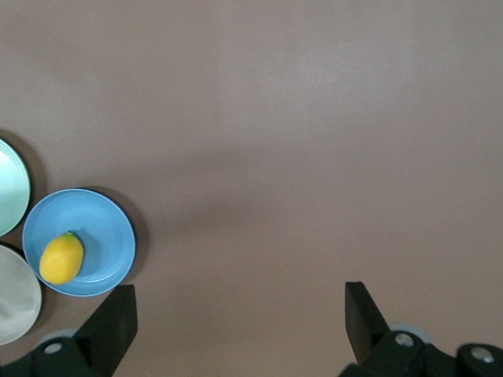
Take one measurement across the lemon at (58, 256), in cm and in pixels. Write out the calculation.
Physical span ≈ 7.0 cm
Edges: (47, 245), (76, 274)
Apparent span = √((76 - 47)² + (274 - 245)²) = 41 px
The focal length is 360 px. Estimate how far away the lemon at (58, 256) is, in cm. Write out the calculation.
Depth = focal length × physical span / apparent span = 360 × 7.0 / 41 = 61.5 cm
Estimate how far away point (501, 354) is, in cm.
9.5
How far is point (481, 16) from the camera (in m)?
0.592
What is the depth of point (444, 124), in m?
0.616
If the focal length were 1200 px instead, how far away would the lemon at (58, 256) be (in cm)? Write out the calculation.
Depth = focal length × physical span / apparent span = 1200 × 7.0 / 41 = 204.9 cm
